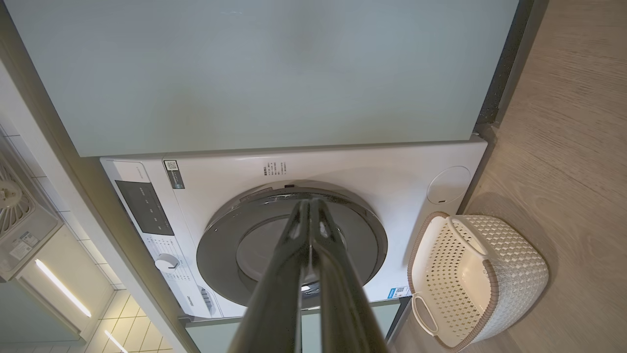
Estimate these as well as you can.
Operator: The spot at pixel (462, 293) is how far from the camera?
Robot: 24.9 in
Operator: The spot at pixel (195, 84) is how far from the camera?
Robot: 15.4 in
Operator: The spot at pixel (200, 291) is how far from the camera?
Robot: 27.0 in
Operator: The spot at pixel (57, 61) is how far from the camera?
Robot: 13.3 in
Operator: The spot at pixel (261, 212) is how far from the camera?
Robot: 20.2 in
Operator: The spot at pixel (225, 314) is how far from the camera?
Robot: 29.9 in
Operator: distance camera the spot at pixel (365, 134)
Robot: 18.9 in
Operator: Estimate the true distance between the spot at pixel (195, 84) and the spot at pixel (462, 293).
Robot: 31.3 in
